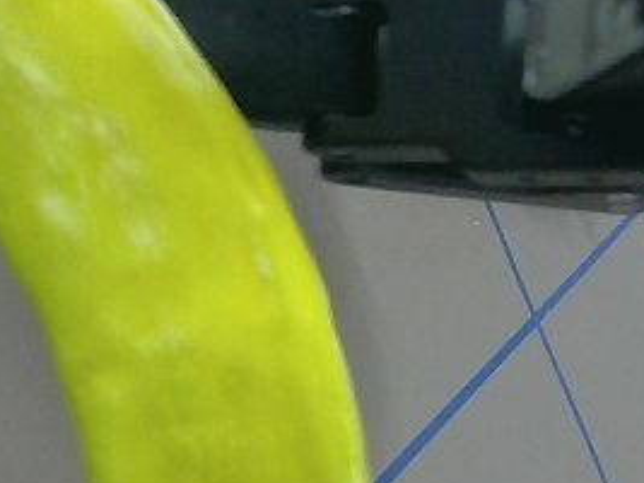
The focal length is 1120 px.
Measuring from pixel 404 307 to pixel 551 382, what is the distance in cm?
22.1

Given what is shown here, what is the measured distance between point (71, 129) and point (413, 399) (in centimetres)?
71.3

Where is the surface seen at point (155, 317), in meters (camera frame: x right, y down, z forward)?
(-0.017, 0.008, 0.111)

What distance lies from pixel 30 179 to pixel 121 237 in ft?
0.038

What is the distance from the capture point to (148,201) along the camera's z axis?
113 mm

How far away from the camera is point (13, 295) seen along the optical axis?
0.540m

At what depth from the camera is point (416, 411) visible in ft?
2.646

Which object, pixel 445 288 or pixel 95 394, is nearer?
pixel 95 394

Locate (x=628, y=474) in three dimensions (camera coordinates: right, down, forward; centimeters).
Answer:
(27.9, 21.5, 106.7)

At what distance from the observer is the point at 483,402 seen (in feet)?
2.920

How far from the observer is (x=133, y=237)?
4.40 inches

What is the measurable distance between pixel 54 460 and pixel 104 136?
17.71 inches

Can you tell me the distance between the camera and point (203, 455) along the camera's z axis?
0.363 ft

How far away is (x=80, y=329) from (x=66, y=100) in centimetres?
2.3

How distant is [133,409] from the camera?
0.365 ft

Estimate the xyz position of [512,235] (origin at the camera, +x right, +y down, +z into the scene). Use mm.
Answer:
(164, -5, 1008)

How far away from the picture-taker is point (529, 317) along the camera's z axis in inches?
39.04

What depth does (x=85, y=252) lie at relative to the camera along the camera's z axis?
0.112 meters
